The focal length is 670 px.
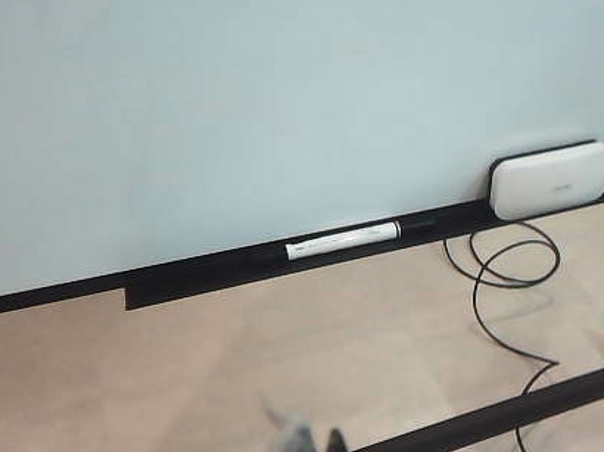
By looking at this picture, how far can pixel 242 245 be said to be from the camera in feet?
1.963

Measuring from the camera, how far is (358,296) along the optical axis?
1.555 m

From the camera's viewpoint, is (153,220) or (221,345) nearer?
(153,220)

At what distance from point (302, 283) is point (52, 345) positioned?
1.780 ft

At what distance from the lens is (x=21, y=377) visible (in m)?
1.431

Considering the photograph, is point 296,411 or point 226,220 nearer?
point 226,220

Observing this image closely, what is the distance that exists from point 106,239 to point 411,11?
0.991ft

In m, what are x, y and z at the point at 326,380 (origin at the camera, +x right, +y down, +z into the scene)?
(0.050, 0.309, 1.364)

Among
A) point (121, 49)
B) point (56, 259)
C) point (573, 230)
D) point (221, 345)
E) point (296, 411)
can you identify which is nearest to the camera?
point (121, 49)

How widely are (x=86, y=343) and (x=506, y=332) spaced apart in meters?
0.894

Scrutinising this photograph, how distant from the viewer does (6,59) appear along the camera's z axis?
17.94 inches

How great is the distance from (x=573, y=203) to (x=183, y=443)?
899mm

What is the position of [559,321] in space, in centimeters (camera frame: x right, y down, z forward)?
(56.8, 21.4, 144.5)

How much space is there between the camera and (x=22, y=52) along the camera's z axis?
45.5 cm

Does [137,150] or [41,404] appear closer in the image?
[137,150]

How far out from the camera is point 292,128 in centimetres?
54.2

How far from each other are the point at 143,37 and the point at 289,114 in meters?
0.124

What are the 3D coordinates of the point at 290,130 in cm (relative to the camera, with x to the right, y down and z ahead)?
(-0.9, -7.8, 54.3)

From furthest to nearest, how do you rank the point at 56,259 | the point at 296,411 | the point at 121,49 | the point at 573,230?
the point at 573,230 > the point at 296,411 > the point at 56,259 > the point at 121,49

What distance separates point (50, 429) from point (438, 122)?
105.3cm

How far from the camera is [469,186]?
2.072 feet

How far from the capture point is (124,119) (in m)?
0.501

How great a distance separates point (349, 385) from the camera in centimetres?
135.3
